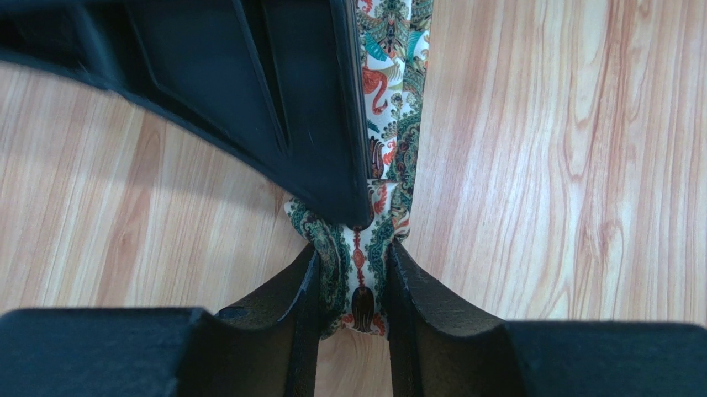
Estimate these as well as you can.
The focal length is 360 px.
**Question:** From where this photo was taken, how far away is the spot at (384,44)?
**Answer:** It's 12.3 cm away.

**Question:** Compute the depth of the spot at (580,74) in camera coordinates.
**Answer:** Estimated at 16.0 cm.

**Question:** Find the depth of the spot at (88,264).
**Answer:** Roughly 16.2 cm from the viewpoint.

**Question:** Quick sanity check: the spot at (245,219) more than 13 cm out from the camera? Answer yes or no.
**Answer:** Yes.

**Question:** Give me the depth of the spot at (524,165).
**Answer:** 15.6 cm or so.

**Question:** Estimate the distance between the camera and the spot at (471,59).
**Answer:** The depth is 16.4 cm.

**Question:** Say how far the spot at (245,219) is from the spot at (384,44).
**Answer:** I get 9.4 cm.

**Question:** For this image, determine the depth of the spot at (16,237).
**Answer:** Depth: 16.5 cm.

